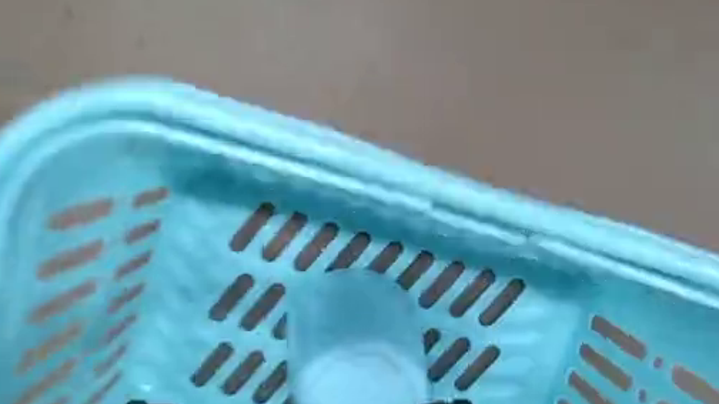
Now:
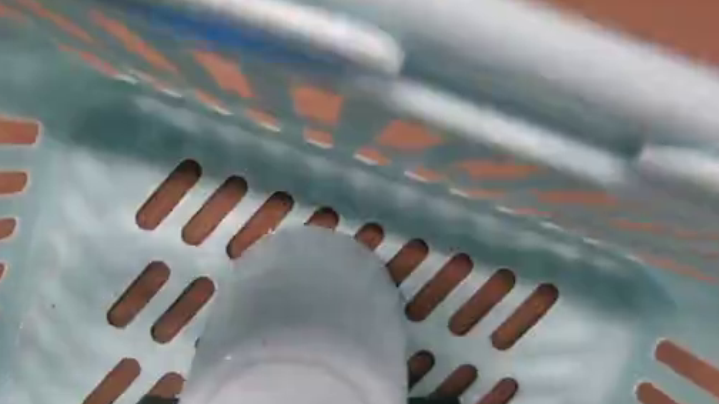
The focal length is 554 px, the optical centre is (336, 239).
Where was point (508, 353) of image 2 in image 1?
[491, 328]
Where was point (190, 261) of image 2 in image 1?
[268, 273]
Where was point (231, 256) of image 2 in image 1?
[298, 268]
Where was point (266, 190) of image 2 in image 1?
[320, 221]
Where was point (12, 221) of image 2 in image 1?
[150, 253]
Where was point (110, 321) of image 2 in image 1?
[211, 317]
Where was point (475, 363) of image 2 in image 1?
[468, 336]
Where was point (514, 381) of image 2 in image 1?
[496, 348]
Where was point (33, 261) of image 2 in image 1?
[158, 278]
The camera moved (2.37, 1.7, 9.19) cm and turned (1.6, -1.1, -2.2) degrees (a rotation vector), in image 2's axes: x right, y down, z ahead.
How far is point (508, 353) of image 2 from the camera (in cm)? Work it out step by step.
Same point in image 1: (491, 328)
Lens distortion: small
Corrected for the turn = (491, 328) rotated by (-1.6, 1.1, 2.2) degrees = (499, 351)
Disparity in x = 499 - 508 = -9 px, too small to triangulate
Estimated depth ≈ 22.1 cm
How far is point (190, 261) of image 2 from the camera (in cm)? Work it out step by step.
Same point in image 1: (268, 273)
Lens distortion: small
Corrected for the turn = (268, 273) rotated by (-1.6, 1.1, 2.2) degrees = (277, 286)
Disparity in x = 277 - 190 = 87 px
Pixels from centre = 277 - 336 = -59 px
Depth = (focal length · move right - pixels from centre · move ahead) / disparity = (554 · 2.37 - (-59) · 9.19) / 87 = (1312.98 - (-542.21)) / 87 = 1855.19 / 87 = 21.3 cm
